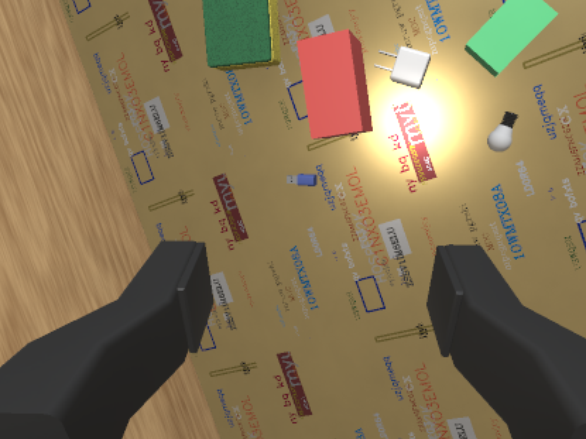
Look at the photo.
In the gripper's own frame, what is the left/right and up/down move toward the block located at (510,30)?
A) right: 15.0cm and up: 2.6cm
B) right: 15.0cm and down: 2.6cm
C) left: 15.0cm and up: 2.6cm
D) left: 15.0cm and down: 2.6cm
A
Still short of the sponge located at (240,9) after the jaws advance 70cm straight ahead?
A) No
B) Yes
A
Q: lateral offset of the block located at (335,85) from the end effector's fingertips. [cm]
Right: 1.0cm
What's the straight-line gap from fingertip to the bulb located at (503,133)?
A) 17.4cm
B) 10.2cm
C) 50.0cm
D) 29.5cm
D
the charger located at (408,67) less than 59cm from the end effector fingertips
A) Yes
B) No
A
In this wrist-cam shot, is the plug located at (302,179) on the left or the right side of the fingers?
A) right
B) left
B
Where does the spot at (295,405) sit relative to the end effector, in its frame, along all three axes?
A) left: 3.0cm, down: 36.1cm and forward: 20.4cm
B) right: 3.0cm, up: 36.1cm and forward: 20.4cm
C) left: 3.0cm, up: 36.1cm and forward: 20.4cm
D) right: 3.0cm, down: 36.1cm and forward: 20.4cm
A
